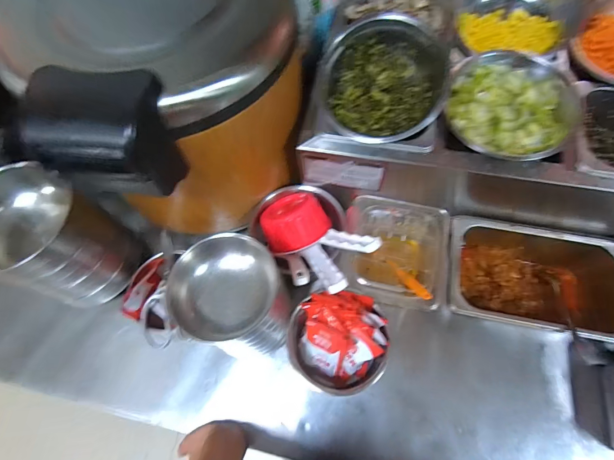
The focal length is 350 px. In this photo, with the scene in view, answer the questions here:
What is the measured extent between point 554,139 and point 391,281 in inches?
12.01

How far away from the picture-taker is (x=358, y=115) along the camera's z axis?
52.4cm

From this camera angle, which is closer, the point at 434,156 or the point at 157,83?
the point at 157,83

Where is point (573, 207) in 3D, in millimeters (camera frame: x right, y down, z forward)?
(489, -42, 635)

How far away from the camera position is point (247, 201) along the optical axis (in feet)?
1.986

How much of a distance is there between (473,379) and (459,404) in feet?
0.149

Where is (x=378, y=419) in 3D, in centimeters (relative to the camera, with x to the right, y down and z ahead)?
(11.1, 29.4, 54.4)

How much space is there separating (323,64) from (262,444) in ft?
1.916

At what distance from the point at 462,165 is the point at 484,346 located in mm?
299

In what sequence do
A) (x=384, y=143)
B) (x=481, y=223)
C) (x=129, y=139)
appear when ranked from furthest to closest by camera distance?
(x=481, y=223), (x=384, y=143), (x=129, y=139)

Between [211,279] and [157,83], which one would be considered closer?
[157,83]

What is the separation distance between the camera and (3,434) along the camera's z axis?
1.392 meters

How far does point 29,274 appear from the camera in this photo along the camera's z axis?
1.617 ft

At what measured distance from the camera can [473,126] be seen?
517 mm

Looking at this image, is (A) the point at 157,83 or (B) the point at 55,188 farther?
(B) the point at 55,188

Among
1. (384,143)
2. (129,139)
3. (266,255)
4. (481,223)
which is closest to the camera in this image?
(129,139)

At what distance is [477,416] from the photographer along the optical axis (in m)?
0.542

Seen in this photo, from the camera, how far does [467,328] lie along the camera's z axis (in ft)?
1.909

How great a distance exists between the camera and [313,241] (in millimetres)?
576

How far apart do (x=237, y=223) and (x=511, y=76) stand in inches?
19.70

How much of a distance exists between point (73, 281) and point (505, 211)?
69.3cm

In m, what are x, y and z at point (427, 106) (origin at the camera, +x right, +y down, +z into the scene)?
(0.174, -0.178, 0.502)

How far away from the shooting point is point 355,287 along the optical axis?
0.558m
